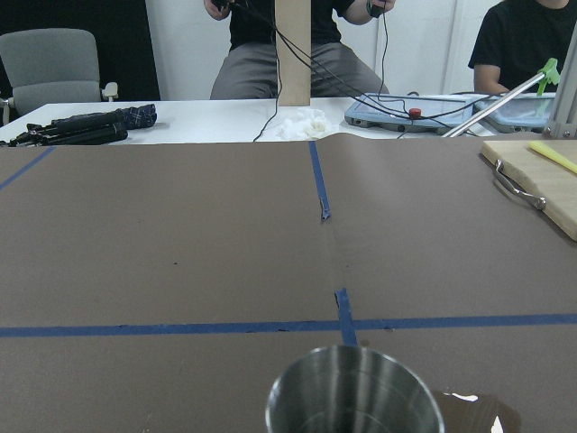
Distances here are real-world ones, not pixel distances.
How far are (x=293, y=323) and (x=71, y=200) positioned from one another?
13.61 inches

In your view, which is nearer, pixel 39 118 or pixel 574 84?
pixel 574 84

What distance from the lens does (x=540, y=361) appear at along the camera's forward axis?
282 millimetres

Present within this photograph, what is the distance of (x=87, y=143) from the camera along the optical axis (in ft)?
3.056

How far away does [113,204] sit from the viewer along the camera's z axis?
0.502m

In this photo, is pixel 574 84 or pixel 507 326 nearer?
pixel 507 326

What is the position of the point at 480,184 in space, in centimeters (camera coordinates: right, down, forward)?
(24.6, -4.4, 54.0)

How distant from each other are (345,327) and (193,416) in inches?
4.85

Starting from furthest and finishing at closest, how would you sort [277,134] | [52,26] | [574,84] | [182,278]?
[52,26] → [277,134] → [574,84] → [182,278]

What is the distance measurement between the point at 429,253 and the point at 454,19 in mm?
2355

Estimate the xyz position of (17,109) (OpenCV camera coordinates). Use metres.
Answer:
(-1.331, -0.536, 2.047)

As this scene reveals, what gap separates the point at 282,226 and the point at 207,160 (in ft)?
0.765

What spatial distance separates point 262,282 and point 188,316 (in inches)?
2.74

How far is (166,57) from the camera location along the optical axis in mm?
2317

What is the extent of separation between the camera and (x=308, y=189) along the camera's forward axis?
53.0 centimetres

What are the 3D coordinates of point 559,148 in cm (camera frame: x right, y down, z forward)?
(38.6, -10.1, 59.6)

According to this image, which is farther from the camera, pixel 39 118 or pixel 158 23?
pixel 158 23

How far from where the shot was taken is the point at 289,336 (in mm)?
305

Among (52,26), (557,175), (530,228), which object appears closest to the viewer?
(530,228)

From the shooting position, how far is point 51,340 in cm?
30.3

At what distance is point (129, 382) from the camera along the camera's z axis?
270mm

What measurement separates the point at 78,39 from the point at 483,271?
226.9cm

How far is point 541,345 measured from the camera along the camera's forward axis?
0.295 meters
